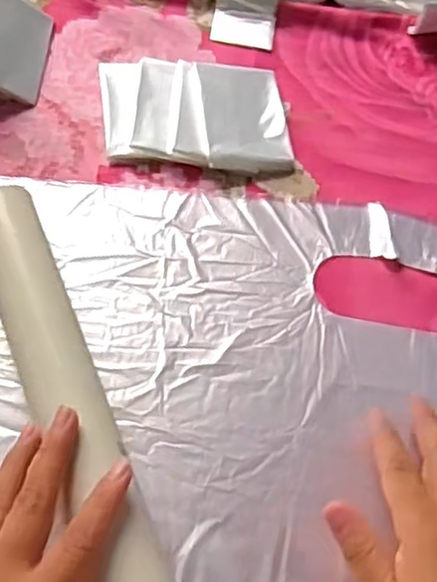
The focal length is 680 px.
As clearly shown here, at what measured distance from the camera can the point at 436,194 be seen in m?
0.475

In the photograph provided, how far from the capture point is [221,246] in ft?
1.455

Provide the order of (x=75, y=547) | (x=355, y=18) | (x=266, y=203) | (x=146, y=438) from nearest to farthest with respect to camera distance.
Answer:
(x=75, y=547) → (x=146, y=438) → (x=266, y=203) → (x=355, y=18)

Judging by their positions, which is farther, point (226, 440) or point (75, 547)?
point (226, 440)

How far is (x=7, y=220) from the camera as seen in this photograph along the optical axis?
398 millimetres

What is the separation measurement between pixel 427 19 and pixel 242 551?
41.0 centimetres

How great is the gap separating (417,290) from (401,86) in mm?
174

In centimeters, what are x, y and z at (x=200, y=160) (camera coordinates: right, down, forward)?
(-1.2, -8.9, 45.8)

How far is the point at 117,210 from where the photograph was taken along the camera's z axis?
444 millimetres

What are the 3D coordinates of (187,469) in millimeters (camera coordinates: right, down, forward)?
(-17, 98, 381)

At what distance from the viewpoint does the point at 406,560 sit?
0.320 meters

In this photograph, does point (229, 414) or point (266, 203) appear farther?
point (266, 203)

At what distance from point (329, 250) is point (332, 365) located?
8.0 centimetres

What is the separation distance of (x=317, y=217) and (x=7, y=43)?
241 millimetres

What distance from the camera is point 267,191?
46.4 cm

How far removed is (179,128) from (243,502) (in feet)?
0.806

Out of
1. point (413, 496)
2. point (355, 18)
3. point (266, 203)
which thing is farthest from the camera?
point (355, 18)

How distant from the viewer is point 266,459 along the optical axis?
1.273ft

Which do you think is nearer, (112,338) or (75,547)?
(75,547)

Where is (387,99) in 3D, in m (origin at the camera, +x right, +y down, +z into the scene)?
(0.129, -0.146, 0.508)

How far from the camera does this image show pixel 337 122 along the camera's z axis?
497 mm

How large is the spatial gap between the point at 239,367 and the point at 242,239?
88 millimetres

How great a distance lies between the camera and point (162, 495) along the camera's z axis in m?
0.374
